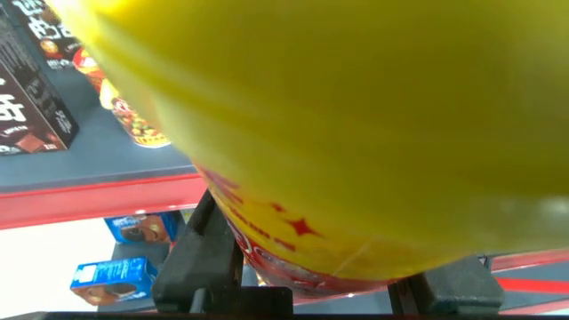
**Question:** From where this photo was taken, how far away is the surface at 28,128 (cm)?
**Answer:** 30.8 centimetres

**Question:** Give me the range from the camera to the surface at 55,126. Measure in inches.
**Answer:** 12.6 inches

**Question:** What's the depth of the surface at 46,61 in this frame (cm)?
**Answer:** 43.8 centimetres

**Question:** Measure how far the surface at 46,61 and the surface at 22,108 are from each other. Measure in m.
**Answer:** 0.201 metres

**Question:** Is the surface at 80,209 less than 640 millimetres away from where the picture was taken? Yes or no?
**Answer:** yes

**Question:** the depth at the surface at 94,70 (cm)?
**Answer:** 26.0 centimetres

